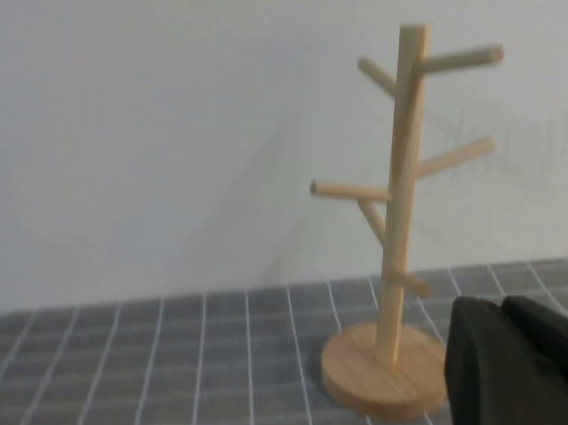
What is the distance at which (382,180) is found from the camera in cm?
61.2

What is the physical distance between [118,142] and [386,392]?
35.7 cm

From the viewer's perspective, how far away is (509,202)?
648 mm

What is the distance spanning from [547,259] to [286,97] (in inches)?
15.15

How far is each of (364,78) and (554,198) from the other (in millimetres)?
278

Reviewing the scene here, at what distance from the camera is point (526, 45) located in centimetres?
56.6

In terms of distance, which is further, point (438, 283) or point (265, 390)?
point (438, 283)

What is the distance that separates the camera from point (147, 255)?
0.632m

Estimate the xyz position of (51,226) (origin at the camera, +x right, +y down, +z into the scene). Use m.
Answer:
(-0.255, 0.015, 0.603)

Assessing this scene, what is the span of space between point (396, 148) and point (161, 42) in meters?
0.257

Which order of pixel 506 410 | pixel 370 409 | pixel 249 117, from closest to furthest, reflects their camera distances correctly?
pixel 506 410 → pixel 370 409 → pixel 249 117

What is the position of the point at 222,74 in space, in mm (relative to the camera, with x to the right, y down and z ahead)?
(-61, -138, 547)

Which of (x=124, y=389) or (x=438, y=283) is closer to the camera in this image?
(x=124, y=389)

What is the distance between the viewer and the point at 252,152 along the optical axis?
0.588 metres

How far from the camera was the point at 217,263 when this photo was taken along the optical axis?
25.41 inches

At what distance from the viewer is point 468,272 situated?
2.190 ft

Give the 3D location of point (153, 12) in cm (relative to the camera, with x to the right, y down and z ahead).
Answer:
(-12.1, -18.7, 51.4)

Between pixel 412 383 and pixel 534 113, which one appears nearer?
pixel 412 383

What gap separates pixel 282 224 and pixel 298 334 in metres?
0.131

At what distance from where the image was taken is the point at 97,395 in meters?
0.494

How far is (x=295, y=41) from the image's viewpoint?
539 millimetres

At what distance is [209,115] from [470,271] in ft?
1.196

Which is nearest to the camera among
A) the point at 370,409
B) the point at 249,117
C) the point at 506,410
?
the point at 506,410
